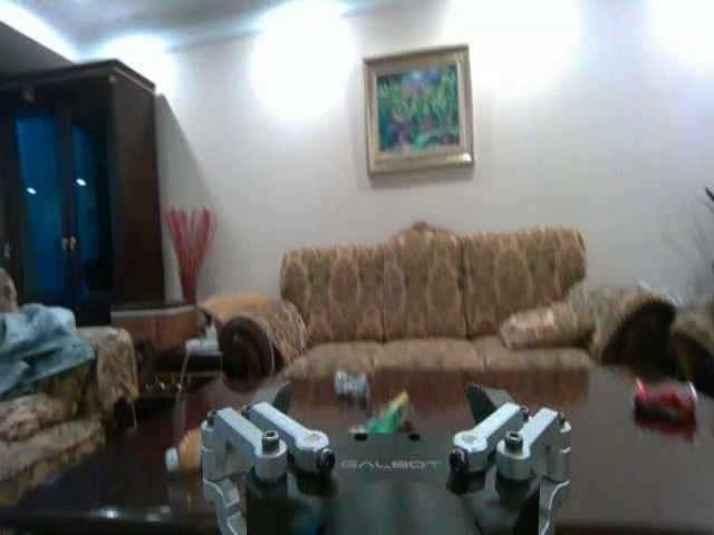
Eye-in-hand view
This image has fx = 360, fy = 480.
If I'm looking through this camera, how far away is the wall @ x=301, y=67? 2.93 m
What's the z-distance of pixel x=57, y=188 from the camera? 2.84 m
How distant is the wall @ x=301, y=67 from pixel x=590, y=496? 2.91 m
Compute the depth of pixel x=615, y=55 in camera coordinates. 2.53 m
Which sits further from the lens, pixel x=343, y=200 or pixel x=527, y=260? pixel x=343, y=200
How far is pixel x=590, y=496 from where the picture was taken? 0.63 m
